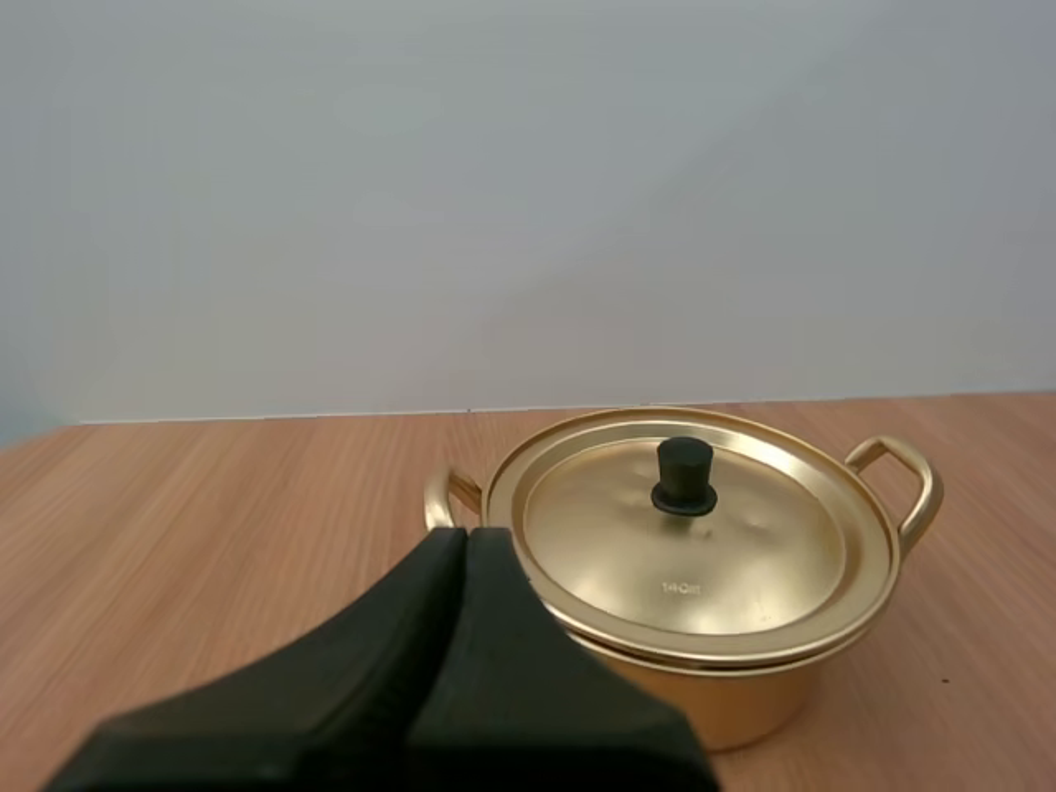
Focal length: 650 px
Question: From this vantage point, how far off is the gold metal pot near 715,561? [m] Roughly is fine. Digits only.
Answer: 0.24

